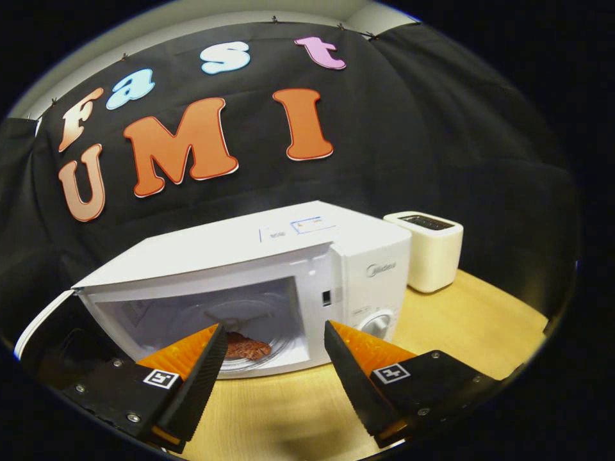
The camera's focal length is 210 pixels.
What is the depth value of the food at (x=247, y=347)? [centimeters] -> about 27.7 centimeters
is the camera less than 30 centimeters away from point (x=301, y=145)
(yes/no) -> no
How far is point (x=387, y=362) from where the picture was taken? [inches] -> about 3.3 inches
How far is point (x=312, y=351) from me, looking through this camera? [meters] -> about 0.242 meters
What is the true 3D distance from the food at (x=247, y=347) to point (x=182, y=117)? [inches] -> about 28.4 inches
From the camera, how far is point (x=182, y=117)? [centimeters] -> about 46.2 centimeters
